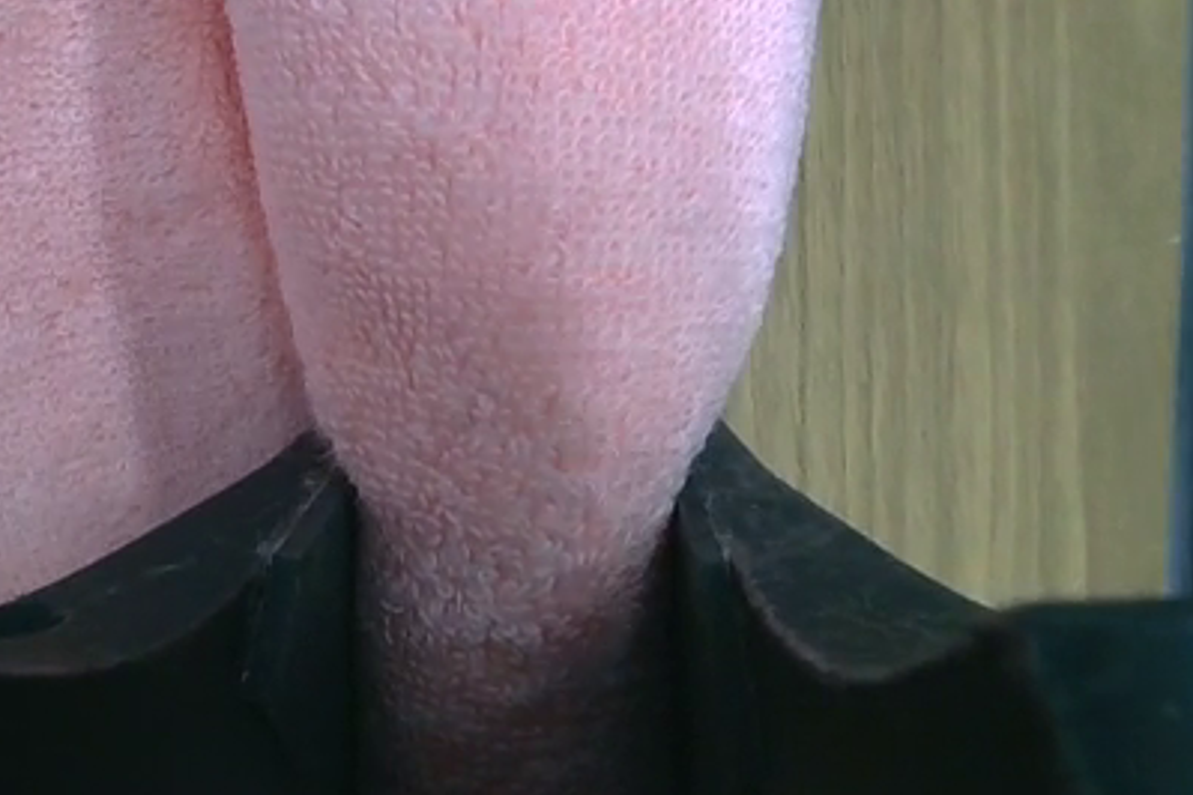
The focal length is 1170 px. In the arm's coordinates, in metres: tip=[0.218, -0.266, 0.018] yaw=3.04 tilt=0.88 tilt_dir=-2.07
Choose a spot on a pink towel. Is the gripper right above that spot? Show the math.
Pink towel: at (76, 141)
Where the gripper would land: (488, 382)
Gap right in the image ≈ -0.052 m
Gap up in the image ≈ 0.033 m
Image right, in the arm's axes = (cos(yaw), sin(yaw)) = (cos(3.04), sin(3.04)) = (-0.995, 0.101)
Image up, in the arm's axes = (-sin(yaw), cos(yaw)) = (-0.101, -0.995)
Move = gap right · image right + gap up · image up = -0.052 · (-0.995, 0.101) + 0.033 · (-0.101, -0.995) = (0.048, -0.038) m
Target = tip + move = (0.218, -0.266) + (0.048, -0.038) = (0.266, -0.304) m
Distance to move = √(0.048² + (-0.038)²) = 0.061 m
Lined up (within 0.02 m)? 0.061 ≥ 0.02, so no
